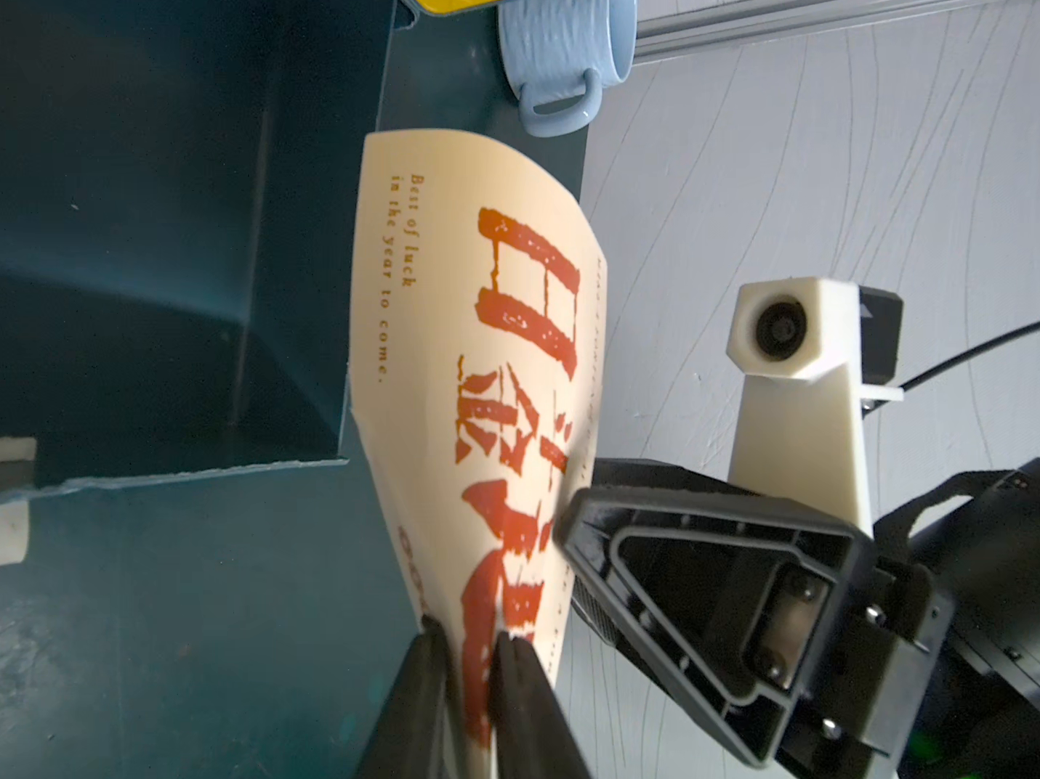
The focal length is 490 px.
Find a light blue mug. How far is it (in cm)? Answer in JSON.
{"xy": [567, 29], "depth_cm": 34.7}
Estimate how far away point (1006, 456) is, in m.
0.45
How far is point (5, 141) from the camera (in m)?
0.14
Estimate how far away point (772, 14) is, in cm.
53.5
